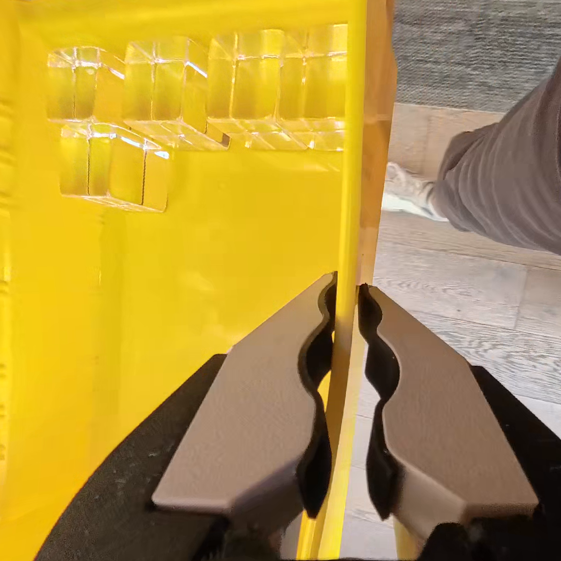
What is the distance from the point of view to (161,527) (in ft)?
0.20

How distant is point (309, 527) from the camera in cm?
12.5

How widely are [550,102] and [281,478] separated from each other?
0.30 m

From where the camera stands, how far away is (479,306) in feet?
3.04

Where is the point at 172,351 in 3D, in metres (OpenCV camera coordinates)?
(-0.061, 0.045, 0.247)

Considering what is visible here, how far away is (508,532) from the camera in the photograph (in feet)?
0.17

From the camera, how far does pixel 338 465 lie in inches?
5.17

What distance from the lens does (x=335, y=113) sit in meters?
0.17

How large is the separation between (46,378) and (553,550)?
27.6cm

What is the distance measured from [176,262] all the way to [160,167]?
0.174 feet

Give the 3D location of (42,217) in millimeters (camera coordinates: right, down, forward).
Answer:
(-128, -32, 255)

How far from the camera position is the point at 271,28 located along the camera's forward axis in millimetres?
191

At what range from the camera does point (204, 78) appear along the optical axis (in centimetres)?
21.3

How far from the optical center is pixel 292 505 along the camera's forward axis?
66 millimetres

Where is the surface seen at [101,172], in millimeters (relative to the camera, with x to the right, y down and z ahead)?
(-90, -53, 236)

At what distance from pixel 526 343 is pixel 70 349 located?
97.6 centimetres
